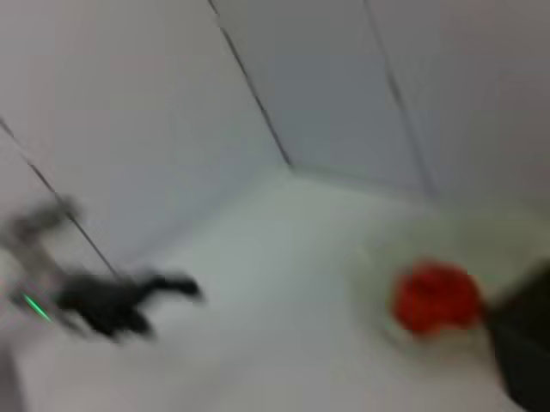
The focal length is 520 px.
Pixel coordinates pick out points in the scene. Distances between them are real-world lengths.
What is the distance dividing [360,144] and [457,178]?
180mm

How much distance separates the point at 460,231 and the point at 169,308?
0.459 meters

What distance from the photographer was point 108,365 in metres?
0.756

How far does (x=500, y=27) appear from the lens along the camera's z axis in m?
0.484

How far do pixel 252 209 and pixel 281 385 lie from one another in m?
0.499

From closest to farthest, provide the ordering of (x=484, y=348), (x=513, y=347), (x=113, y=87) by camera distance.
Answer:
(x=513, y=347) < (x=484, y=348) < (x=113, y=87)

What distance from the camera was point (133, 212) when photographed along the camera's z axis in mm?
942

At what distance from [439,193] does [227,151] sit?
435 mm

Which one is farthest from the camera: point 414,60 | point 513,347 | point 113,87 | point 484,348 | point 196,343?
point 113,87

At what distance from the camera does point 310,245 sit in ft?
2.668

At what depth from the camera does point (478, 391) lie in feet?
1.541

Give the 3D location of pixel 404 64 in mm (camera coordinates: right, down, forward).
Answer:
(145, -168, 614)

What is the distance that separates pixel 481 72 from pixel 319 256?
0.352 meters

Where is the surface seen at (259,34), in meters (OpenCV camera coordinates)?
(-0.034, -0.278, 0.842)

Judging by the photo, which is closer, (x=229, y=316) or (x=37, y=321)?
(x=229, y=316)

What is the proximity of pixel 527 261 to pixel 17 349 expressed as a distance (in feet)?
2.650

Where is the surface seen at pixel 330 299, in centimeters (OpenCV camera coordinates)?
(6.4, 11.9, 67.4)

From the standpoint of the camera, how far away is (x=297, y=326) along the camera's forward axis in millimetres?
653

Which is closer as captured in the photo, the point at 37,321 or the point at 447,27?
the point at 447,27

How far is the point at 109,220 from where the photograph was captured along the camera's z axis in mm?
925

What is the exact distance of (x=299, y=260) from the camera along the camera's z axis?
2.587 feet

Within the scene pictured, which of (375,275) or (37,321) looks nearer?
(375,275)

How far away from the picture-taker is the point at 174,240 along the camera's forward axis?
3.269 feet
